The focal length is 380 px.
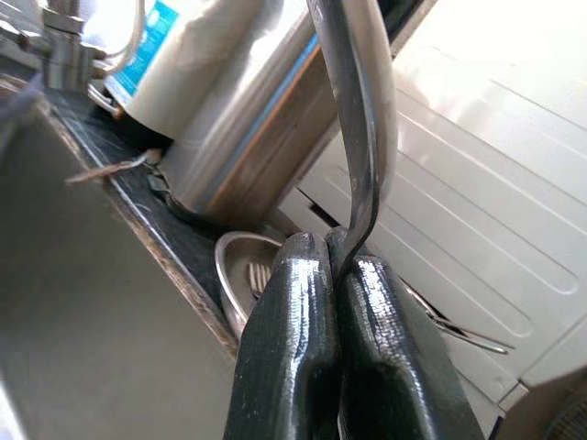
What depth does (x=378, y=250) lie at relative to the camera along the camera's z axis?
23.77 inches

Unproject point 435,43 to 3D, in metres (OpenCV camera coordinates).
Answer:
(0.230, -0.298, 0.604)

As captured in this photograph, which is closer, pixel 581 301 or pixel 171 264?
pixel 171 264

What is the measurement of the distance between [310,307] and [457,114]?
60.7cm

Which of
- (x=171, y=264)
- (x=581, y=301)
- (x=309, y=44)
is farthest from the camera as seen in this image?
(x=581, y=301)

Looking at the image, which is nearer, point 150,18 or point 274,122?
point 274,122

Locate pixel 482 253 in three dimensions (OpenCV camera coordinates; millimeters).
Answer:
(283, 49, 554)

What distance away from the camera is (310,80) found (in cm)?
33.5

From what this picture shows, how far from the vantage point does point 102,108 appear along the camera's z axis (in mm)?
428

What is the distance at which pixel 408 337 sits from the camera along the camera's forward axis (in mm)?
60

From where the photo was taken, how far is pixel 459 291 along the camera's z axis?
0.56 m

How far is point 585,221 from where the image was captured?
510 millimetres

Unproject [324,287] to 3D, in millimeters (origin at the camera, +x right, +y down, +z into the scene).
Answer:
(5, 12, 69)

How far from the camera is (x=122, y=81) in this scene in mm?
411

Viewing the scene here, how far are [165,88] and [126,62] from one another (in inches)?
2.41

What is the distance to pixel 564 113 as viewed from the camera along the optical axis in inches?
20.65

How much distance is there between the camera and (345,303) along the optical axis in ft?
0.23

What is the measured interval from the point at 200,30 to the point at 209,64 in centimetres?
3.2

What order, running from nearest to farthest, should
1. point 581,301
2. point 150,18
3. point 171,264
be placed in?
point 171,264 < point 150,18 < point 581,301

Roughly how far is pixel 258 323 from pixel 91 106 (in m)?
0.45

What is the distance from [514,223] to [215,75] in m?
0.47

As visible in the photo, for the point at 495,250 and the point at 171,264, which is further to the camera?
the point at 495,250

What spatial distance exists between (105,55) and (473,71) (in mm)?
529
